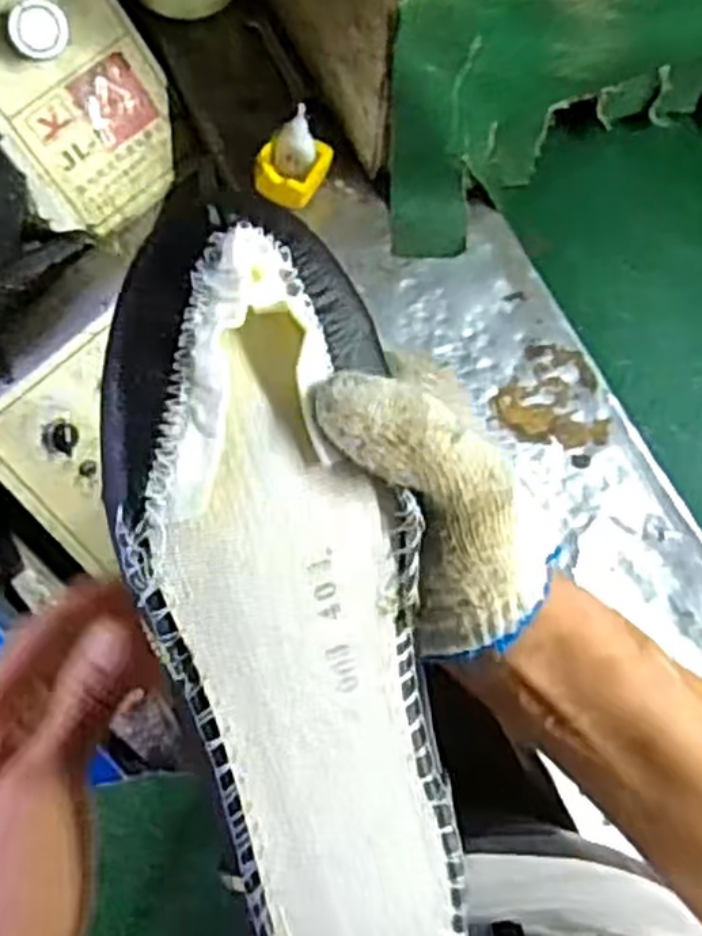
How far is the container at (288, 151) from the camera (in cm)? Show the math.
Edge pixels: (304, 104), (295, 211)
True size ≈ 10.7 cm
Apparent size = √((304 - 295)² + (211 - 104)²) = 107 px
Focal length ≈ 910 px
Depth = focal length · true size / apparent size = 910 · 10.7 / 107 = 91.0 cm
